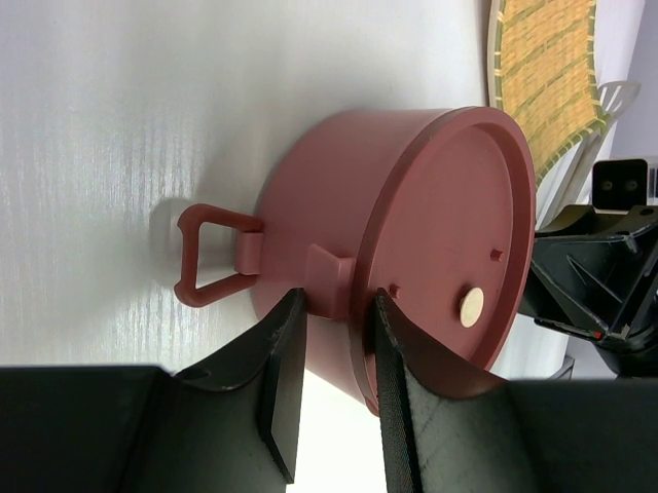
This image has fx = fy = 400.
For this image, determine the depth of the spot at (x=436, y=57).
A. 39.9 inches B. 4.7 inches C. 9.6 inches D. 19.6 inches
C.
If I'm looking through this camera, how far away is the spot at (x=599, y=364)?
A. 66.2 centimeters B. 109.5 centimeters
A.
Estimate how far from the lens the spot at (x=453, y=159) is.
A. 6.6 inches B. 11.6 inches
A.
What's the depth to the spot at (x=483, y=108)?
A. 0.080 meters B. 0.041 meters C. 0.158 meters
C.
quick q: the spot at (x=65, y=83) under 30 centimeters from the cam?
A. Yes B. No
A.
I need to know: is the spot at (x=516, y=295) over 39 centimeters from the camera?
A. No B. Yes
A.
